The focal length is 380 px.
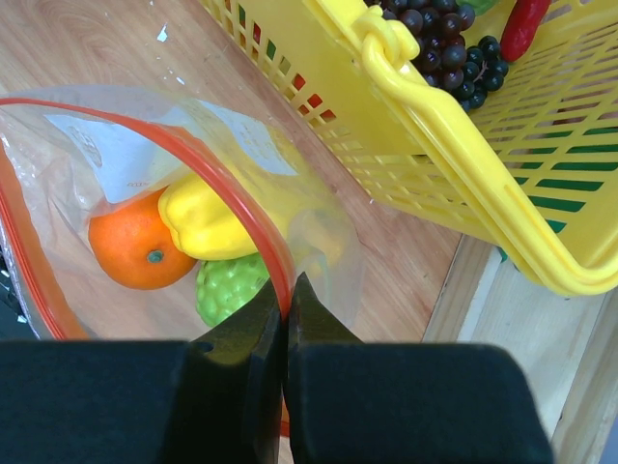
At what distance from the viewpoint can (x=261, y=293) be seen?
0.115 meters

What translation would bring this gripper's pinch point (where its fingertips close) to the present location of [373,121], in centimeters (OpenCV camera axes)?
(4.5, -8.2, 6.8)

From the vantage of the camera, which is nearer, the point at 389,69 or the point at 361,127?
the point at 389,69

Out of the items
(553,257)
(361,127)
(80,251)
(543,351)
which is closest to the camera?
(553,257)

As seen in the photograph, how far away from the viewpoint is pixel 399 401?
3.0cm

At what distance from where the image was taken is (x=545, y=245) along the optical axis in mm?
156

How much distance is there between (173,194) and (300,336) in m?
0.160

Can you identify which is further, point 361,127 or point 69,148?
point 361,127

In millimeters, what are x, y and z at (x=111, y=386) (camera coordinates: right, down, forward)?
(-16, 13, 31)

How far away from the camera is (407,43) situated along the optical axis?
133 mm

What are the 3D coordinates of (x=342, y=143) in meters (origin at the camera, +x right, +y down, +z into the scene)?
(0.030, -0.071, 0.309)

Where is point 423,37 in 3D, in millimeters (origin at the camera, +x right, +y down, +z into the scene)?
(105, -173, 334)

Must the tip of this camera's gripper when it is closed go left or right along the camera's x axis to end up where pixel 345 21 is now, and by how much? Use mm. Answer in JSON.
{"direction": "right", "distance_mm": 21}

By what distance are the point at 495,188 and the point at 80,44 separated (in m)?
0.352

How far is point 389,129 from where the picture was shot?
0.677 ft

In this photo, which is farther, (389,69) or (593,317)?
(593,317)

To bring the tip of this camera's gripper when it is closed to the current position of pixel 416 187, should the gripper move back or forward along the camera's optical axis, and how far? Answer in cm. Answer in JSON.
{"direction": "forward", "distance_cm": 9.8}

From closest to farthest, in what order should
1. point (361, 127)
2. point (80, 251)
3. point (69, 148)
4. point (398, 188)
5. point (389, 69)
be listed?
point (389, 69), point (69, 148), point (361, 127), point (398, 188), point (80, 251)

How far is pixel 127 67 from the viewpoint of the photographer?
331 millimetres

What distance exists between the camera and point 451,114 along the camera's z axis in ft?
0.461

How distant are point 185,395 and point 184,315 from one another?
0.349 m

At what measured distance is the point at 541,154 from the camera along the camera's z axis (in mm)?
257

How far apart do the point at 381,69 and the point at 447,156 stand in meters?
0.045

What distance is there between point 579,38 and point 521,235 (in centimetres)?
31.2

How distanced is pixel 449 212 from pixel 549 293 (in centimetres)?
31.0

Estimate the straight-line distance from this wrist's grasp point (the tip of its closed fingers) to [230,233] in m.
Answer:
0.079

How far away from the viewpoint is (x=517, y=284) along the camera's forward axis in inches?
17.19
